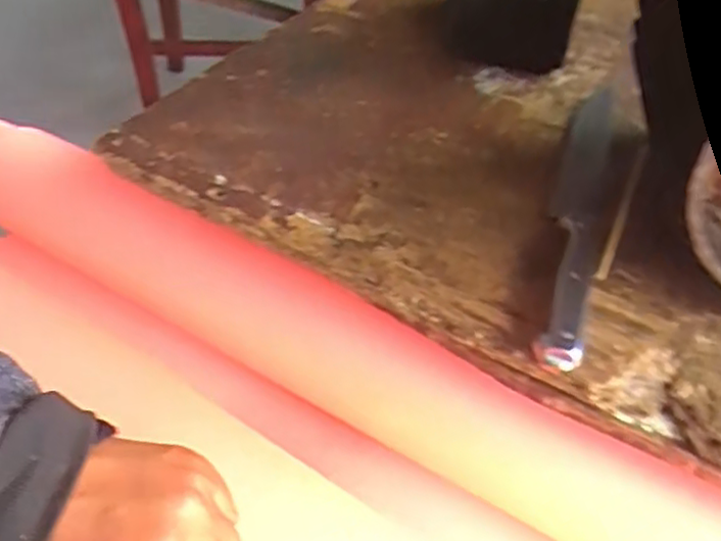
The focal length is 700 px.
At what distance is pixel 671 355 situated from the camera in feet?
1.222

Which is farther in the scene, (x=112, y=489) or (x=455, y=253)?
(x=455, y=253)

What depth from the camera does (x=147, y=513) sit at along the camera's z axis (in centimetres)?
29.3

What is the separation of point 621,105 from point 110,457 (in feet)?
1.435

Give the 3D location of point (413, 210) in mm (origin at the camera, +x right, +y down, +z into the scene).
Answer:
(33, -38, 443)

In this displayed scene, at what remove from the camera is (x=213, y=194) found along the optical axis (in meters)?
0.461

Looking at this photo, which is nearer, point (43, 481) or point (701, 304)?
point (43, 481)

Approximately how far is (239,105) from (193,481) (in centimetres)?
32.2

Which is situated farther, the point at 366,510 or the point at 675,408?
the point at 366,510

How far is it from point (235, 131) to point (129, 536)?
1.022ft

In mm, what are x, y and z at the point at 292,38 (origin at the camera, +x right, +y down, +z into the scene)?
(-59, -202, 612)

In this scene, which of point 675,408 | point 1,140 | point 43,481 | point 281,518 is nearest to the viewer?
point 43,481

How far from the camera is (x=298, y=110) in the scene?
52.1cm

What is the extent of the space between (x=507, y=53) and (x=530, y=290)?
0.300m

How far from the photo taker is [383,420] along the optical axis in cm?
49.5

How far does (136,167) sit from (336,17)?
0.260 m

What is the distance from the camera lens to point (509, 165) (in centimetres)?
47.8

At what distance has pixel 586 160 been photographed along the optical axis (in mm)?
484

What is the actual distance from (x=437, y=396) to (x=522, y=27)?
0.336 m

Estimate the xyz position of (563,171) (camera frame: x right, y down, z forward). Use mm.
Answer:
(137, -67, 477)

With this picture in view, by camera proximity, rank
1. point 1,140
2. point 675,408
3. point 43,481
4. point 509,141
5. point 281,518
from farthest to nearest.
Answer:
point 1,140 > point 509,141 > point 281,518 > point 675,408 > point 43,481

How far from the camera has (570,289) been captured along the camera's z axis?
0.378m

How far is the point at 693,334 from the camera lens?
15.01 inches
